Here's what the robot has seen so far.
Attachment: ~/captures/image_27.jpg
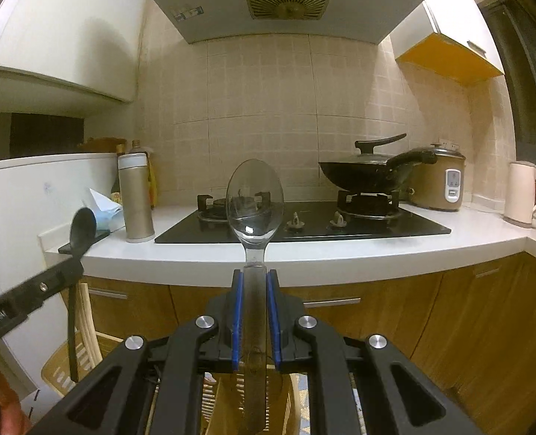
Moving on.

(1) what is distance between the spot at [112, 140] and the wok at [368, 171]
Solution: roughly 918 mm
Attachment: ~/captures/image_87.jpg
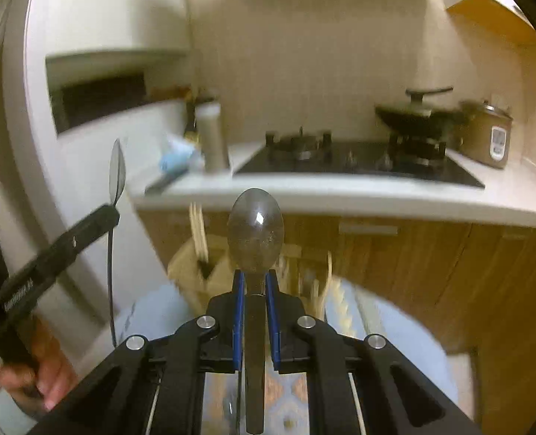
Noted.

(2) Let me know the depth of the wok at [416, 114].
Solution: roughly 485 mm
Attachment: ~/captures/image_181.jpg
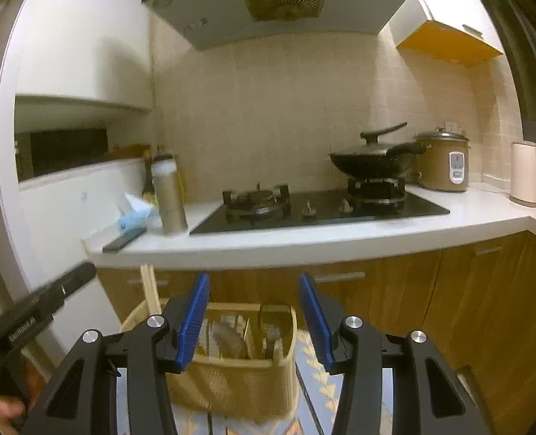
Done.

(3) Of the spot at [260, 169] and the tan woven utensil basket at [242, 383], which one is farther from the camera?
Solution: the spot at [260, 169]
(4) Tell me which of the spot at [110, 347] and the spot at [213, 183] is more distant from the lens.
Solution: the spot at [213, 183]
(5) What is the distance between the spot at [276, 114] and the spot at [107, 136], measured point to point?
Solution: roughly 930 mm
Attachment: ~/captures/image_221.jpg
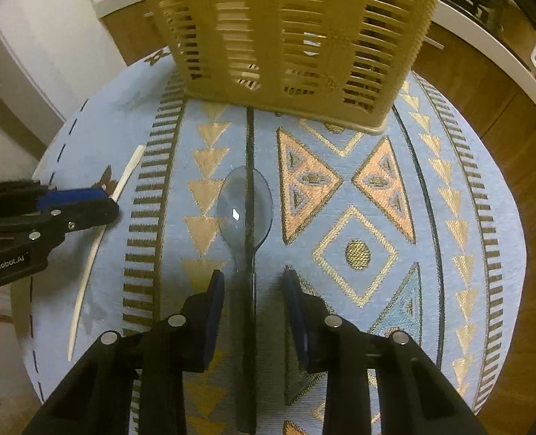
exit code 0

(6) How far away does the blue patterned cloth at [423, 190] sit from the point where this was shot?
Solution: roughly 144 mm
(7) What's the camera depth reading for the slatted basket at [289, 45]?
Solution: roughly 111 mm
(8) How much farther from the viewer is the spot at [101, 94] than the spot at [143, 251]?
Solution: roughly 73 mm
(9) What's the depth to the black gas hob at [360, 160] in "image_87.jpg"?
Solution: roughly 609 mm
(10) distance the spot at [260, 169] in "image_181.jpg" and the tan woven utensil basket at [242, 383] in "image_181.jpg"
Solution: roughly 917 mm
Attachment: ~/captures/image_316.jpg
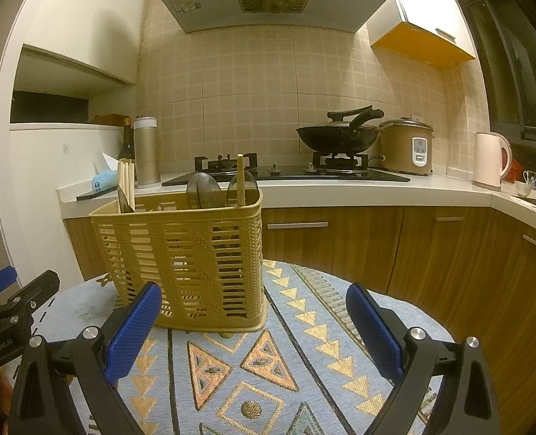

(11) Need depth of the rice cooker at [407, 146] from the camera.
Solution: roughly 805 mm
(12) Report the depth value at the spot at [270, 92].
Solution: roughly 962 mm
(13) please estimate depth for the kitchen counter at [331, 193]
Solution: roughly 504 mm
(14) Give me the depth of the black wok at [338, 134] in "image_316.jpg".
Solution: roughly 676 mm
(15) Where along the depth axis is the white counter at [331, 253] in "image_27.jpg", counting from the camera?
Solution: roughly 391 mm
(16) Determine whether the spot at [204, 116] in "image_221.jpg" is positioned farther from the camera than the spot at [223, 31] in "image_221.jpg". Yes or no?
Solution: yes
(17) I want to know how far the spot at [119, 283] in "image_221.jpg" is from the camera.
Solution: roughly 131 mm
